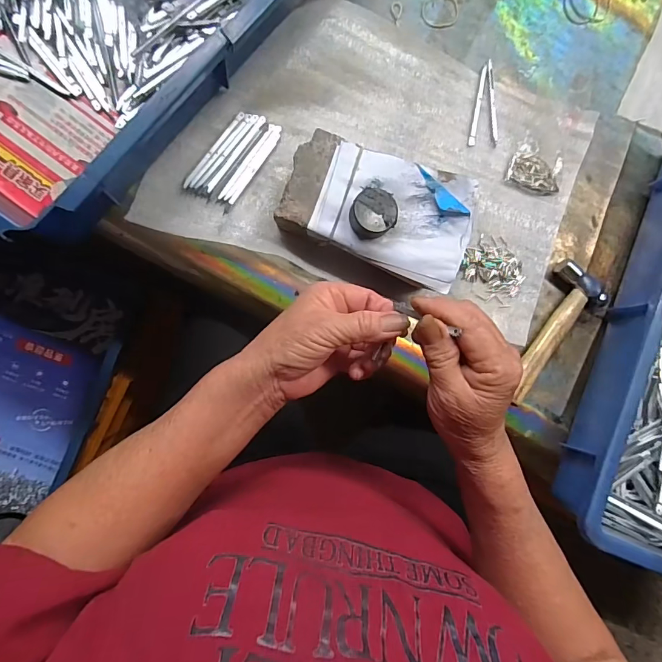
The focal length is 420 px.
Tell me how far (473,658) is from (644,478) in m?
0.29

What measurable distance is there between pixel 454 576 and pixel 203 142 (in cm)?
39.5

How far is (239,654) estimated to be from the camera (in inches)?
7.30

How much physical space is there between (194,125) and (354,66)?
0.16m

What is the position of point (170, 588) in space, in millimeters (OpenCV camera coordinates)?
(-81, 130, 216)

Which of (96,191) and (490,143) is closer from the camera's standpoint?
(96,191)

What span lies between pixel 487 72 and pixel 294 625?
1.626 ft

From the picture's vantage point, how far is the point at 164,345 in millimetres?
645

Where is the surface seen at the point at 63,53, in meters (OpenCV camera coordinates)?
(-0.231, -0.240, 0.359)

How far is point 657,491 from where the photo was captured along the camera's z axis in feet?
1.26

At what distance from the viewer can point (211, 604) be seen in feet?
0.67

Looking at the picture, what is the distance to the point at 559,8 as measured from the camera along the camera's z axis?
0.44 metres

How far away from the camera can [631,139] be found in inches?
17.34

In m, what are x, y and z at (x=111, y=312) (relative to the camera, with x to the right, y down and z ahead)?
(-0.325, -0.028, 0.625)

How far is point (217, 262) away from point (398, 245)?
170 mm

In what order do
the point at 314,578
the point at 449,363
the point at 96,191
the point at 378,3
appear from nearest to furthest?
the point at 314,578
the point at 449,363
the point at 96,191
the point at 378,3

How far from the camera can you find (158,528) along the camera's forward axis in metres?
0.28

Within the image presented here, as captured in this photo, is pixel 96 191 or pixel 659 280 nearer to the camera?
pixel 96 191

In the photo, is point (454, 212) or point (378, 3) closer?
point (454, 212)

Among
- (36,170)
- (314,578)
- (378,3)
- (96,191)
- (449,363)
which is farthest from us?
(378,3)

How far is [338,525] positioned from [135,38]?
42.4 centimetres

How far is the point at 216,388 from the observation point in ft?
0.91

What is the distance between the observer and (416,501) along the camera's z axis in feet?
1.25
